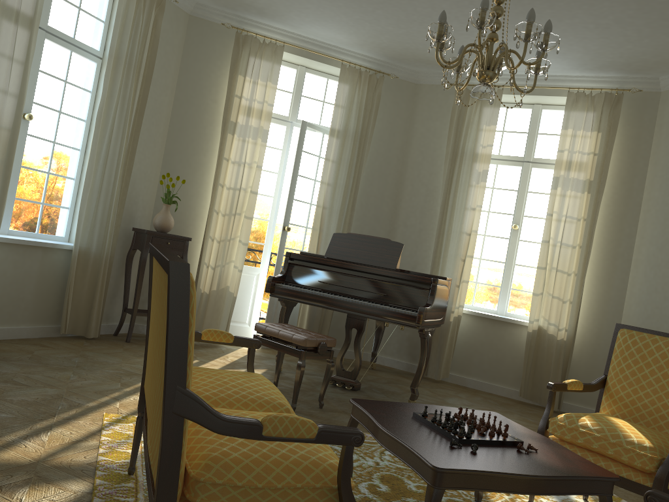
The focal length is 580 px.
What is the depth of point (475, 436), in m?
2.663
